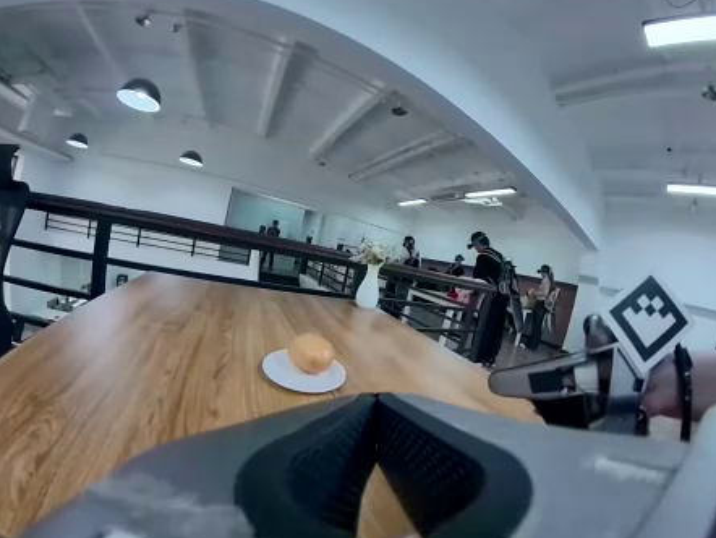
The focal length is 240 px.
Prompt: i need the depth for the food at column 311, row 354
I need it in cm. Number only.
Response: 40.7

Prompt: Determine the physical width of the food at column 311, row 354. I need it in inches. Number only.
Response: 3.1

